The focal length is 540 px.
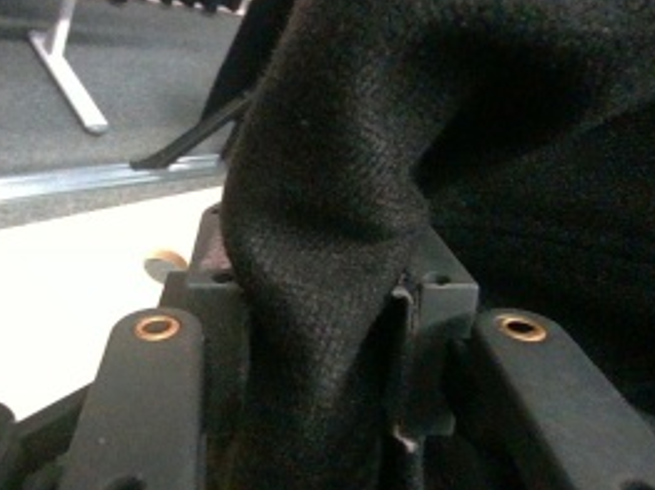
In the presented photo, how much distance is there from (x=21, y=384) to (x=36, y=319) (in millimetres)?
57

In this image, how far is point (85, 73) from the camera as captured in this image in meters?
1.647

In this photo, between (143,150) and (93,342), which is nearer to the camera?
(93,342)

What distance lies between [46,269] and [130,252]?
0.274ft

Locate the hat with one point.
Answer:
[374, 115]

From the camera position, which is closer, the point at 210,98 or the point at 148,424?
the point at 148,424

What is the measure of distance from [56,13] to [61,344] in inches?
56.79

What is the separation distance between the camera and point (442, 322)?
81 millimetres

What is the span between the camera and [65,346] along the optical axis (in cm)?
40.4

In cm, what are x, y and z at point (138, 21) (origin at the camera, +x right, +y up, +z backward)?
(-76.4, 90.7, -207.3)

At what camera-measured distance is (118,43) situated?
1877mm

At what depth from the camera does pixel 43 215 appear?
1161 millimetres

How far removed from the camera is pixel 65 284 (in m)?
0.440

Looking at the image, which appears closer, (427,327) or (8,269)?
(427,327)

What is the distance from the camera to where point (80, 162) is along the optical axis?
1359mm

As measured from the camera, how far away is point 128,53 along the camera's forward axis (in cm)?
185.5

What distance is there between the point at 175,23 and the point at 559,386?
2445mm

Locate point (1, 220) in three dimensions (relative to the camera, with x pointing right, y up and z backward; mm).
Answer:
(-711, 54, -1095)
